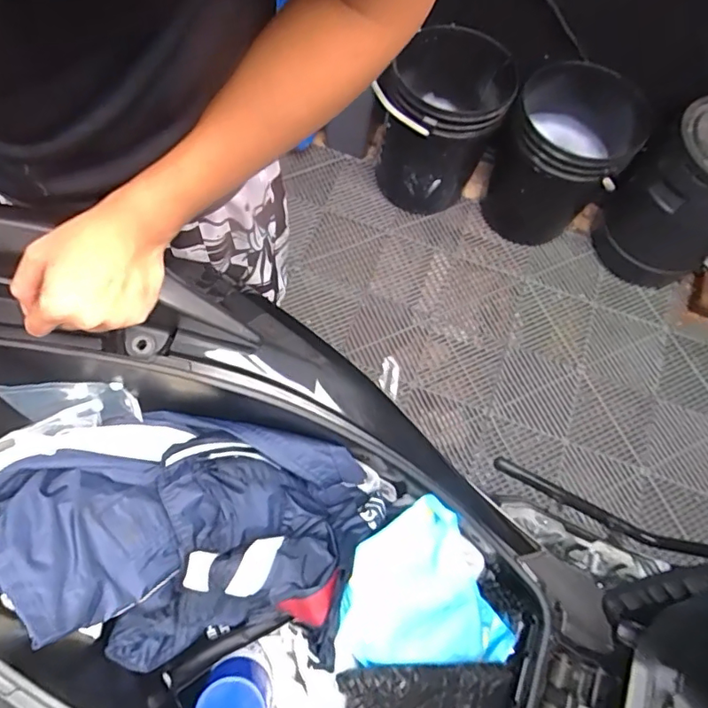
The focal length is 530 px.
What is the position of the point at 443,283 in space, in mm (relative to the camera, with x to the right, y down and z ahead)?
(244, -193, 1464)

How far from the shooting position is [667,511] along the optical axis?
132.0cm

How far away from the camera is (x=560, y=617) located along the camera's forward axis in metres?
0.62

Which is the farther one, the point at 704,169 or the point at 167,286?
the point at 704,169

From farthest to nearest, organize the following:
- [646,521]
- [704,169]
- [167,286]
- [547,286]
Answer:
[547,286] → [646,521] → [704,169] → [167,286]

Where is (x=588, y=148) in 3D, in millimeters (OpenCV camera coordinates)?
(574, -505, 1304)

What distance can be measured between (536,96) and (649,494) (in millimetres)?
989

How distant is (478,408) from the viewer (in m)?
1.37

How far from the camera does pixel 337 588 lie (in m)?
0.52

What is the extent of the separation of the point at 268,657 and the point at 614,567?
70.9cm

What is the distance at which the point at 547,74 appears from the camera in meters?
1.22

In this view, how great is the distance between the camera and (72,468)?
1.668ft

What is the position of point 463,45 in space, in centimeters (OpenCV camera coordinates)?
(27.5, -77.4, 131.2)

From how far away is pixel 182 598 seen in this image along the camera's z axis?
0.53 meters

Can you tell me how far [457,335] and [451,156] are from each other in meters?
0.46

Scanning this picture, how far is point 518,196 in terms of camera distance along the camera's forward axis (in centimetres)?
127.7

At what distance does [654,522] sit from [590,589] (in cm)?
71.2

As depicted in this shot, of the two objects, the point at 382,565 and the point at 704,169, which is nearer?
the point at 382,565

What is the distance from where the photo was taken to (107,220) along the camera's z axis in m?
0.40

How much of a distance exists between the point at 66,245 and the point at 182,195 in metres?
0.10

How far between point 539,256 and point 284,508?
1.21m

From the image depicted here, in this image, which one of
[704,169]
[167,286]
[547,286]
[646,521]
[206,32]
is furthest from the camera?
[547,286]

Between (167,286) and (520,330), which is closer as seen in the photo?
(167,286)
